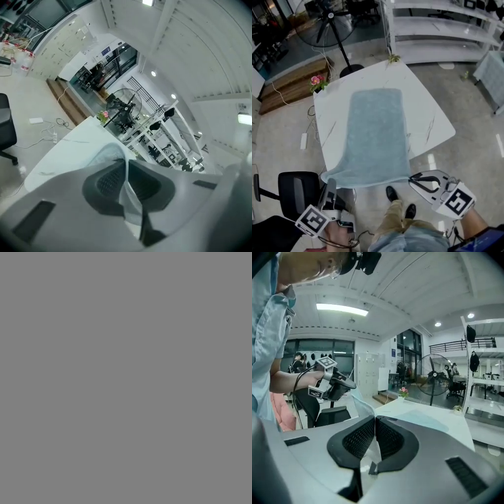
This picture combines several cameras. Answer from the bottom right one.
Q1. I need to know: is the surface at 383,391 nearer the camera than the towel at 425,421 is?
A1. nope

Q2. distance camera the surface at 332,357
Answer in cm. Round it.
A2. 285 centimeters

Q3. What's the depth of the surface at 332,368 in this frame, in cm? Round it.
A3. 25 centimeters

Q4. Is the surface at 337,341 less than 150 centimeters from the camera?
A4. nope

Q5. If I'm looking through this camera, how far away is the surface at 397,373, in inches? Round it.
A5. 156 inches

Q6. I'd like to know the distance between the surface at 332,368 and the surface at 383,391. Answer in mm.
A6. 3218 millimeters

